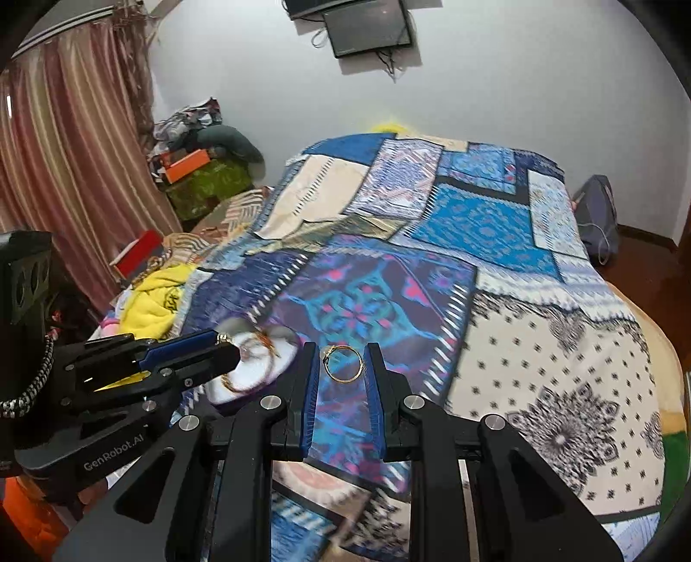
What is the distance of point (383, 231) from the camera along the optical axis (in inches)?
15.36

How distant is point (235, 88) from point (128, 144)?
865 mm

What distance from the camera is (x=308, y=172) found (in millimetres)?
638

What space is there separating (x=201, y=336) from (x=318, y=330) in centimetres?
13.1

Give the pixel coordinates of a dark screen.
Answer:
(367,30)

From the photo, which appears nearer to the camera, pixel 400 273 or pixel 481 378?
pixel 481 378

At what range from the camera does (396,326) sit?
0.240 metres

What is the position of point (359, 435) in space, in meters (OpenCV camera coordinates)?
(0.018, 0.120, 0.191)

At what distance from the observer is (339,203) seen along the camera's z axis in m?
0.590

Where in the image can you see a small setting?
(343, 363)

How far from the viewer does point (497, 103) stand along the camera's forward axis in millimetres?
883

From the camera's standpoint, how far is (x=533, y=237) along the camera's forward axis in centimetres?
39.8

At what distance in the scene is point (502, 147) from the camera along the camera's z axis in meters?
0.546

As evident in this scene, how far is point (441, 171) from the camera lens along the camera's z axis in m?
0.555

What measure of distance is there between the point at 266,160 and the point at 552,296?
1.809m

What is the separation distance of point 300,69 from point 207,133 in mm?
682

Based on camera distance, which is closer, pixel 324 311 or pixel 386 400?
pixel 386 400

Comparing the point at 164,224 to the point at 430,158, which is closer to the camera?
the point at 430,158

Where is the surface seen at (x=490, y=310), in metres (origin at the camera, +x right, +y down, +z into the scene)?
(0.147, 0.023, 0.224)
